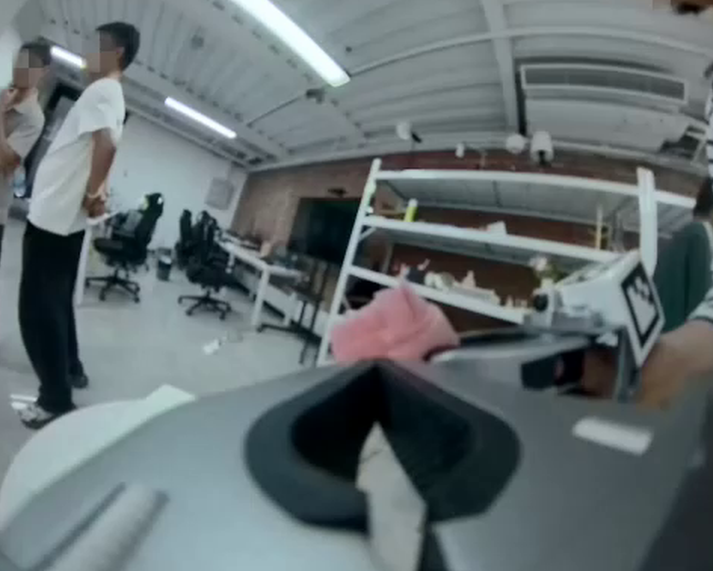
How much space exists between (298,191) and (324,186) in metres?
0.597

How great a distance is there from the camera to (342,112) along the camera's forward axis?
2288mm

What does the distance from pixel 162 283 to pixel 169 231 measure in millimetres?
1931

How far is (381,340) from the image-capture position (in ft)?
0.464

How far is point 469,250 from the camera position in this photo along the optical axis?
5.572 feet

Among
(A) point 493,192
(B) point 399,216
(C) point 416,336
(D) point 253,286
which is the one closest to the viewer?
(C) point 416,336

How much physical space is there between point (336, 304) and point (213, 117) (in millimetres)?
3498

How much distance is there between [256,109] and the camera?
8.520 feet

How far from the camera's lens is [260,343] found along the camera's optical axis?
2.273m

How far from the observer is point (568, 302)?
0.455 ft

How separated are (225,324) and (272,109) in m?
2.880

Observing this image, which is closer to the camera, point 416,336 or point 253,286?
point 416,336

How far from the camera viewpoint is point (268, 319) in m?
2.997

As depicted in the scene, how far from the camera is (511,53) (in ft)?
2.672

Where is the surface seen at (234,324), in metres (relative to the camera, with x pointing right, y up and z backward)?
(-1.391, -0.469, -2.493)

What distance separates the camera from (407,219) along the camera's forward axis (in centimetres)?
167.9

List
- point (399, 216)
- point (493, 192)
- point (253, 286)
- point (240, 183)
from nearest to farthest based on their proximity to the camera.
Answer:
point (493, 192)
point (399, 216)
point (253, 286)
point (240, 183)

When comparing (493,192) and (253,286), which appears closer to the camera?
(493,192)

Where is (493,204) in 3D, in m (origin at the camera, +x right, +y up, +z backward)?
(1.137, 0.646, -1.610)

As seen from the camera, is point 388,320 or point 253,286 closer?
point 388,320

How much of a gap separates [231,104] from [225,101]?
0.338 feet

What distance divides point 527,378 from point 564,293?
0.087 meters

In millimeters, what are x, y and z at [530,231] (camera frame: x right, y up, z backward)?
(1415, 394, -1511)
